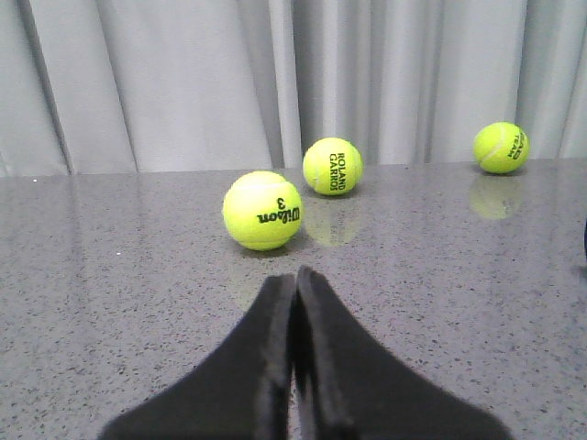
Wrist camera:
Does the camera see the Wilson ball at pixel 262,210 from a shorter distance than the surface at 416,36? (Y/N)
Y

What's the length of the vector from the surface at 310,199 to the Wilson ball at pixel 262,210? No need to be exact.
about 7 inches

Estimate, in the real 3D scene, the distance from the surface at 190,251 to the surface at 548,397. No need to be exact.
about 11 inches

From the camera, how far is the surface at 310,199? No need to be exact.
about 21 inches

Tell me the distance from the camera to the surface at 267,258. No need to be exact.
about 15 inches

The surface at 238,289 vs the surface at 559,169: is the first one farther from the camera? (Y/N)
N

Distance of the surface at 267,258 relative to the surface at 559,169? No need to be exact.
about 18 inches

I need to know which is nearer the camera, the surface at 548,397 or the surface at 190,251.
the surface at 548,397

